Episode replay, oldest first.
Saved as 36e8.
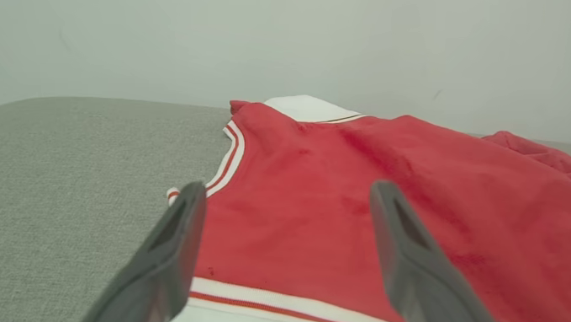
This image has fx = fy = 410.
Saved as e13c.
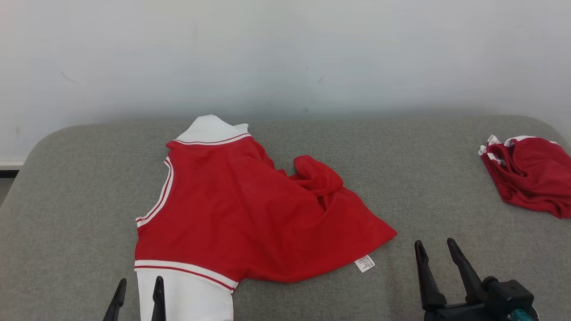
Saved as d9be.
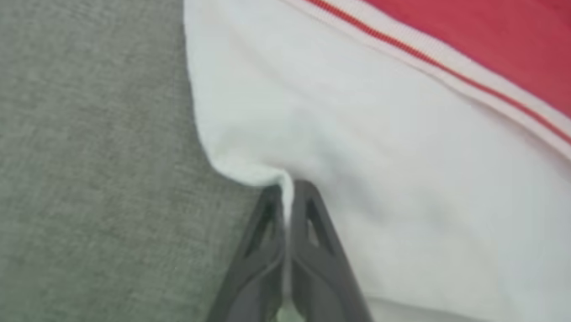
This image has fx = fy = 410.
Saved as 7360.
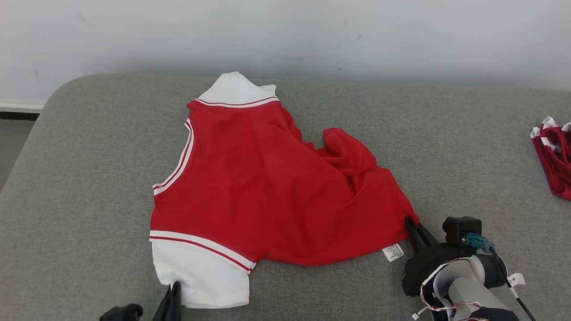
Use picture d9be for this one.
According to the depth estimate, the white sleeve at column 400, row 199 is 11.6 centimetres from the camera.
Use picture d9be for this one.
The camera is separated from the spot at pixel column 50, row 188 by 9.6 centimetres.
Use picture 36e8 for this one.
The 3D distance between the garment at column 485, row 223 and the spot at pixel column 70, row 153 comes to 34.4 centimetres.
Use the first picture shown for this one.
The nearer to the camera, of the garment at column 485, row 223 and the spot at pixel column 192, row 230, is the spot at pixel column 192, row 230.
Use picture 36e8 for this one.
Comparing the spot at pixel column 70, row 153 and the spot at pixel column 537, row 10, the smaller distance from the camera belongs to the spot at pixel column 70, row 153.
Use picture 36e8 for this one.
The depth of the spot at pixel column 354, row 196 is 31.2 centimetres.
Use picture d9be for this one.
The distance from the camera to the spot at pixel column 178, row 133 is 11.1 centimetres.
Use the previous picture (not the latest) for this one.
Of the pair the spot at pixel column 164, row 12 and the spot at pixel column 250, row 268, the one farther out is the spot at pixel column 164, row 12.
